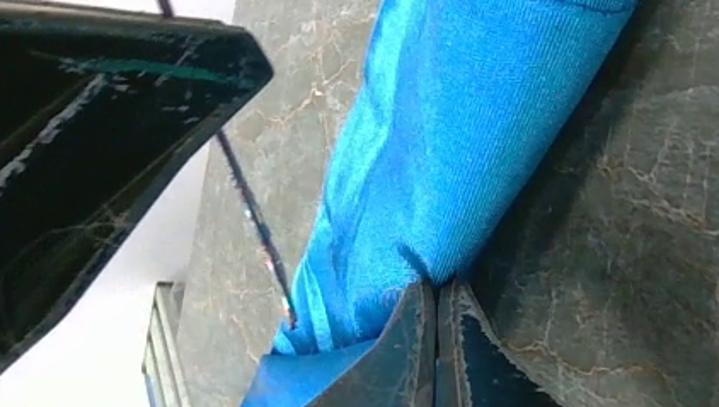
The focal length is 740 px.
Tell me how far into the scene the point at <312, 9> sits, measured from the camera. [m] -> I'd estimate 0.316 metres.
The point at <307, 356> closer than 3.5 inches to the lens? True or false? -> false
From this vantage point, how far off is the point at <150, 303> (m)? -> 0.600 metres.
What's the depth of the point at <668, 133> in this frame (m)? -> Somewhere near 0.129 metres.
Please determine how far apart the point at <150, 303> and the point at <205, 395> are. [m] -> It comes to 0.191 metres.
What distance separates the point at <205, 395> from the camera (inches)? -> 16.8 inches or so.
